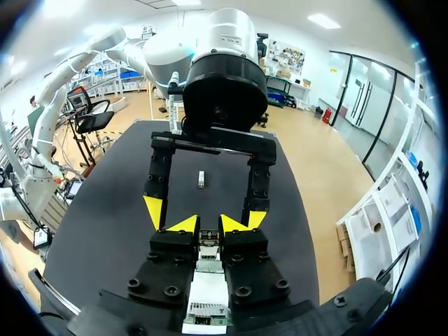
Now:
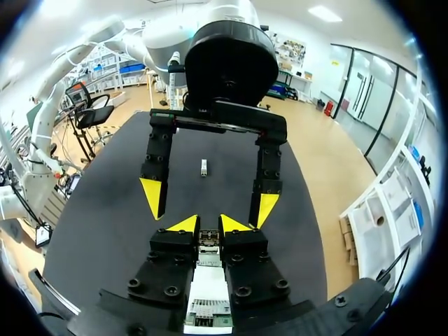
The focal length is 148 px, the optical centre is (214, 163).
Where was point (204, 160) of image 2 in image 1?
[201, 172]
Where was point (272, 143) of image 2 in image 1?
[262, 165]
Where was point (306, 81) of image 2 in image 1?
[305, 89]
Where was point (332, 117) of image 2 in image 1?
[330, 124]
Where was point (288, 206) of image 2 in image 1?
[282, 213]
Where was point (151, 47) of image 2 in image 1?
[152, 63]
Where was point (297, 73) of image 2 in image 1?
[296, 81]
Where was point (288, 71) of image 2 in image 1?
[287, 79]
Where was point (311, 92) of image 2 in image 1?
[310, 100]
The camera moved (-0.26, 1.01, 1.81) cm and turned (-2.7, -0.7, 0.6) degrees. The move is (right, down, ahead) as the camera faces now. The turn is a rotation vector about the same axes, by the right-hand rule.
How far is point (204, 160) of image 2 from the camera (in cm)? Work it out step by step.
Match in image 1: (201, 172)
Lens distortion: small
With the camera's turn undone = (201, 172) rotated by (2.7, 0.7, -0.6) degrees = (203, 165)
Shift in y = 165 − 160 = 5 px, too small to triangulate
Depth by eye ≈ 39.8 cm
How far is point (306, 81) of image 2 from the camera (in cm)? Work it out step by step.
Match in image 1: (305, 89)
Lens distortion: too large to triangulate
Depth by eye ≈ 328.3 cm
